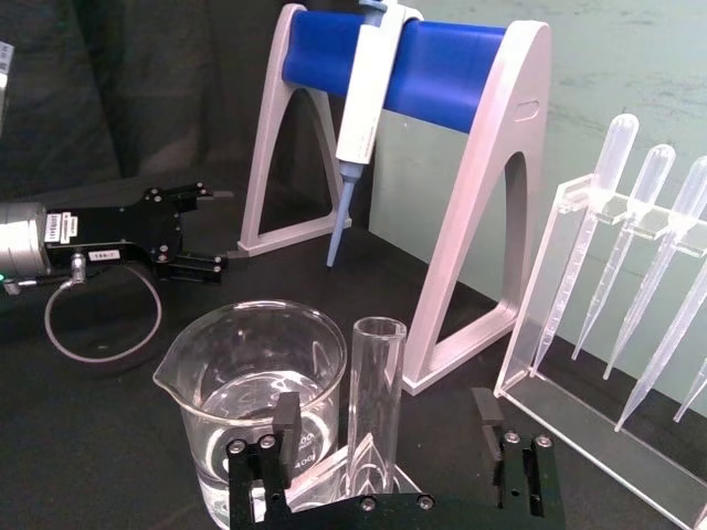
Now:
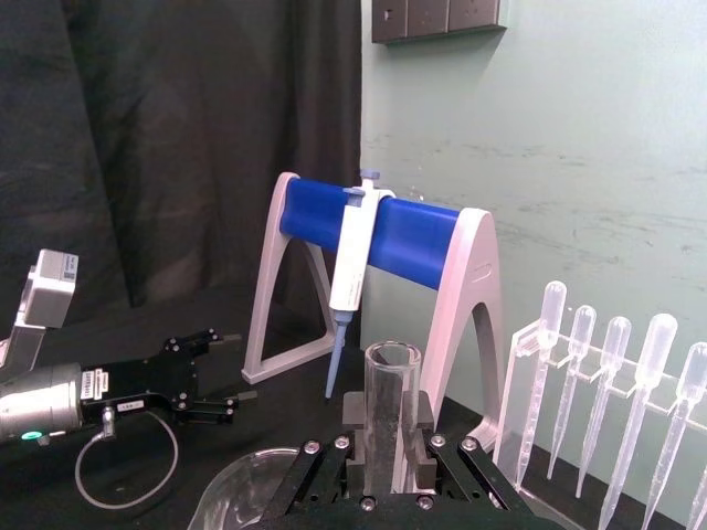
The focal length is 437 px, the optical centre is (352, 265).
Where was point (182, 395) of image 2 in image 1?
[163, 248]
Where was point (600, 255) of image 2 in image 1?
[649, 139]
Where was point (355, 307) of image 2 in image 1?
[366, 160]
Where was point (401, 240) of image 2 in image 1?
[428, 73]
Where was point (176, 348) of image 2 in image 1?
[157, 199]
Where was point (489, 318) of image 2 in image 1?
[526, 176]
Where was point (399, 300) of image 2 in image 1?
[412, 191]
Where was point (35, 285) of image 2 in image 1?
out of view
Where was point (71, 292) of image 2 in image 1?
[1, 86]
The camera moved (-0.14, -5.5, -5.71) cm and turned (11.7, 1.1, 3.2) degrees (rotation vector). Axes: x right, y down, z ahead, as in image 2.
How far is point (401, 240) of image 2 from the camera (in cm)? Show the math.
In image 1: (428, 73)
Lens distortion: small
Corrected for the turn = (428, 73) rotated by (-11.7, -1.1, -3.2) degrees = (407, 169)
Disparity in y = 169 - 240 = -71 px
Pixels from centre = 169 - 265 = -96 px
Depth = (focal length × move down - pixels from centre × move ahead) / disparity = (437 × (-5.5) - (-96) × (-5.71)) / (-71) = (-2403.5 - 548.16) / (-71) = -2951.66 / (-71) = 41.6 cm
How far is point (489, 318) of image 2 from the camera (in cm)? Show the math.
In image 1: (526, 176)
Lens distortion: small
Corrected for the turn = (526, 176) rotated by (-11.7, -1.1, -3.2) degrees = (510, 258)
Disparity in y = 258 - 318 = -60 px
Pixels from centre = 258 - 265 = -7 px
Depth = (focal length × move down - pixels from centre × move ahead) / disparity = (437 × (-5.5) - (-7) × (-5.71)) / (-60) = (-2403.5 - 39.97) / (-60) = -2443.47 / (-60) = 40.7 cm
